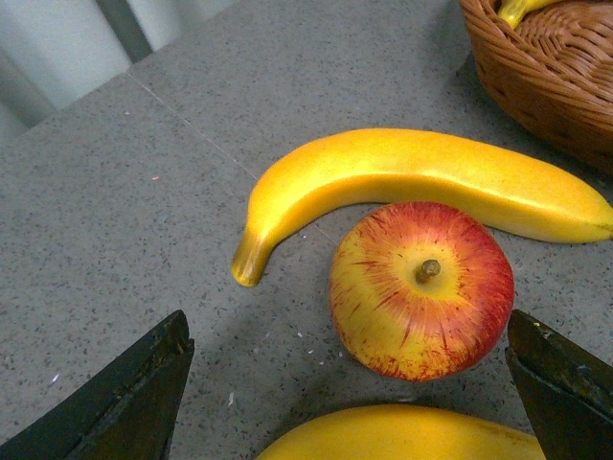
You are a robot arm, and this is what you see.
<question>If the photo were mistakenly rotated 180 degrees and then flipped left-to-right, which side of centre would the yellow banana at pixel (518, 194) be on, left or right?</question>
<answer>right</answer>
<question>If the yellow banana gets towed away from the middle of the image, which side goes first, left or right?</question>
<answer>right</answer>
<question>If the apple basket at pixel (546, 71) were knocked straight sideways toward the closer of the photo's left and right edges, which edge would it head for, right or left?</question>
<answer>right</answer>
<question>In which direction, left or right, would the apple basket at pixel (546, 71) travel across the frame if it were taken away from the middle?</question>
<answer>right</answer>
